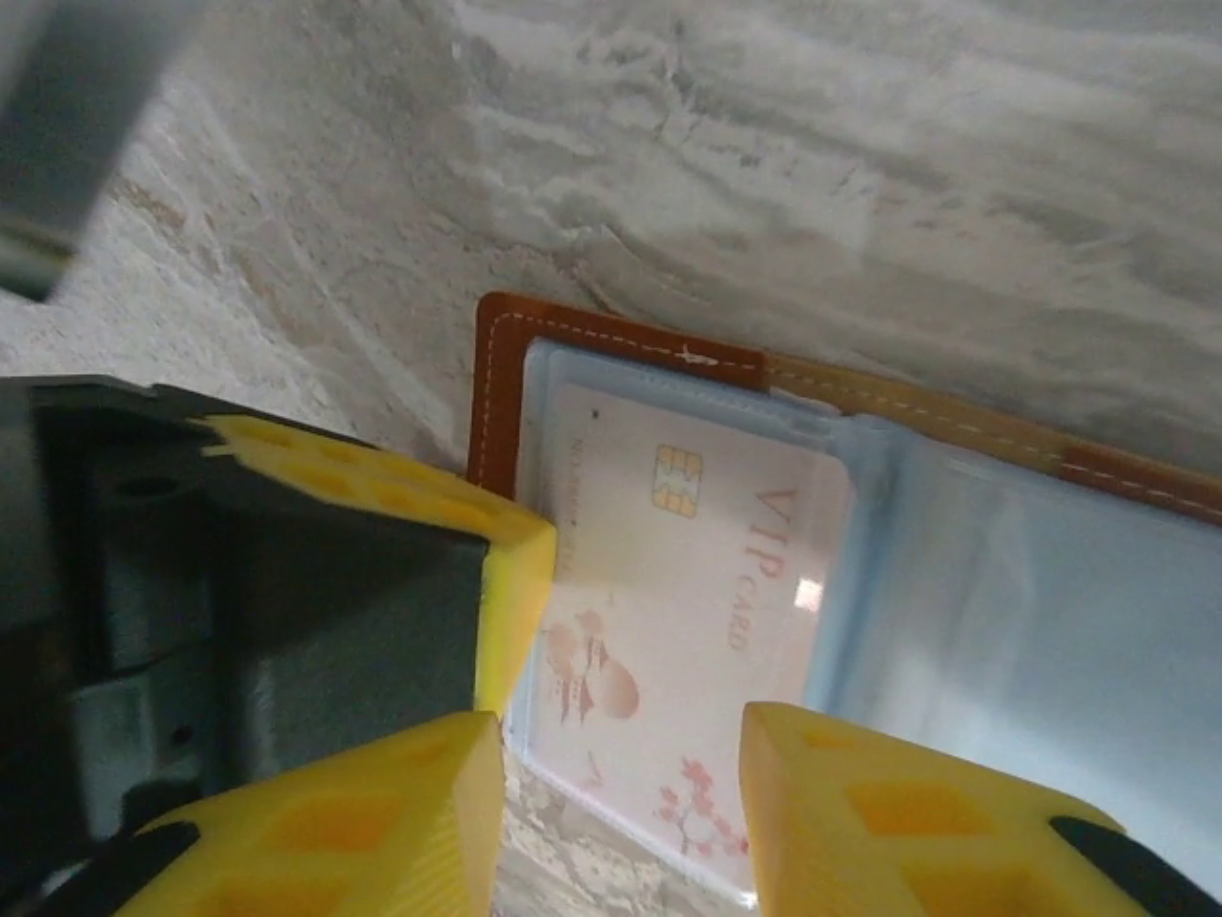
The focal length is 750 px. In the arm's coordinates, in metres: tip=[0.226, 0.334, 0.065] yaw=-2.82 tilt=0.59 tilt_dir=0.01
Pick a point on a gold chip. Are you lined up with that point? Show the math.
Gold chip: at (678, 482)
Going straight down, the gripper lands at: (738, 623)
Gap right in the picture ≈ -0.012 m
Gap up in the picture ≈ 0.022 m
Picture right, in the arm's axes = (cos(yaw), sin(yaw)) = (cos(-2.82), sin(-2.82)) = (-0.949, -0.316)
Picture up, in the arm's axes = (-sin(yaw), cos(yaw)) = (0.316, -0.949)
Move = gap right × picture right + gap up × picture up = -0.012 × (-0.949, -0.316) + 0.022 × (0.316, -0.949) = (0.018, -0.017) m
Target = tip + move = (0.226, 0.334) + (0.018, -0.017) = (0.244, 0.317) m
Distance to move = √(0.018² + (-0.017)²) = 0.025 m
Lined up (within 0.02 m)? 0.025 ≥ 0.02, so no
